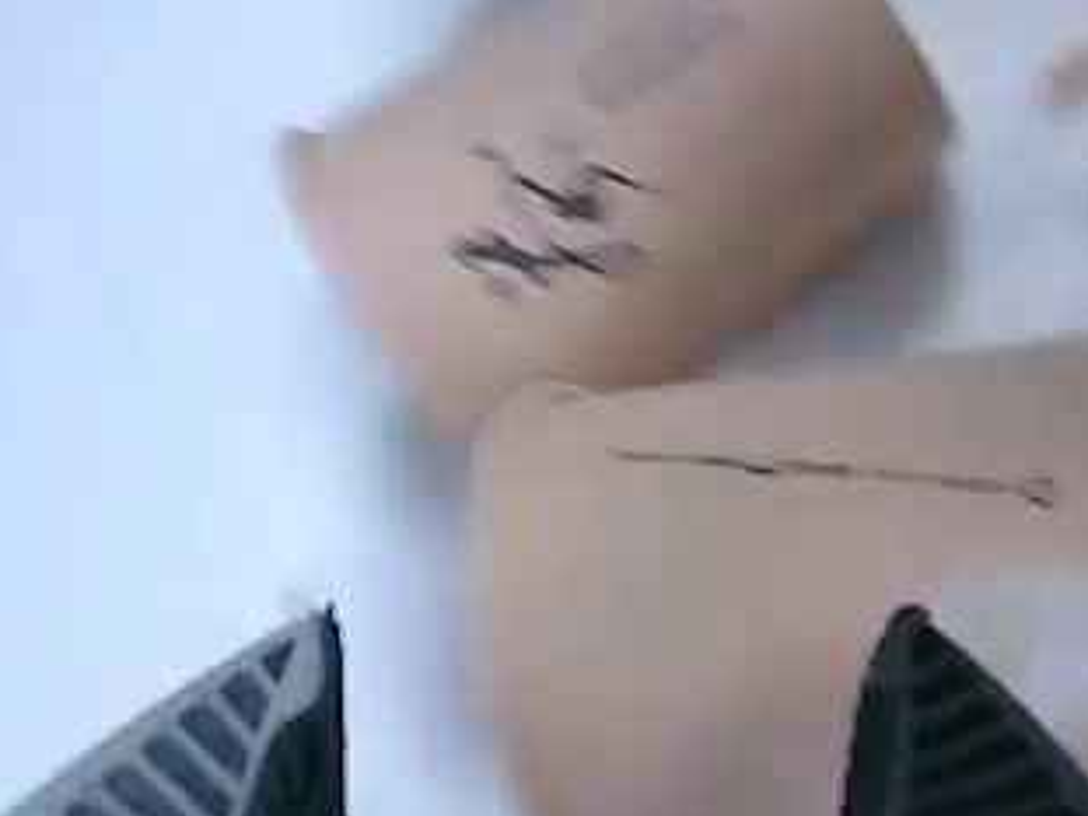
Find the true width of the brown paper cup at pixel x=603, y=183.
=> 5.4cm
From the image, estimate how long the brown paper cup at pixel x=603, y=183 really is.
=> 8.1cm
